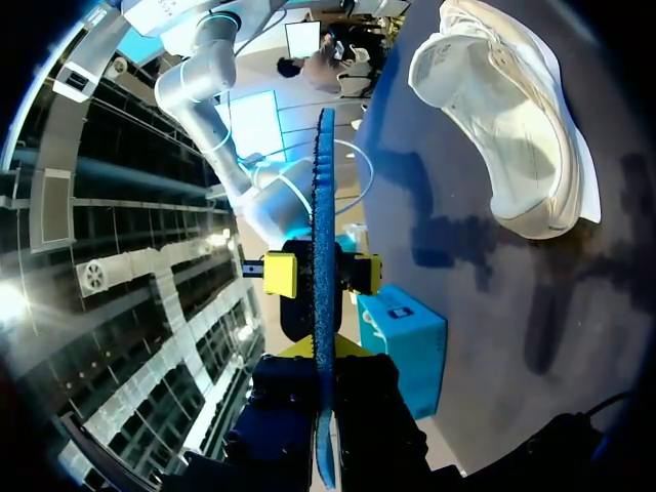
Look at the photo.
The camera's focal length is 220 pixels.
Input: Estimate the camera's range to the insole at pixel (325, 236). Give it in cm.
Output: roughly 7.2 centimeters
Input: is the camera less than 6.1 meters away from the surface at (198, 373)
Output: yes
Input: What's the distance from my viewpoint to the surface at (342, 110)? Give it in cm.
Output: roughly 186.5 centimeters
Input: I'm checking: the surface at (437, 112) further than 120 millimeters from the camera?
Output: yes
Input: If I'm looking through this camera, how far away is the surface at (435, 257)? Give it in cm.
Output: roughly 42.1 centimeters
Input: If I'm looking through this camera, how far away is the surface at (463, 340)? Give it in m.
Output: roughly 0.322 meters
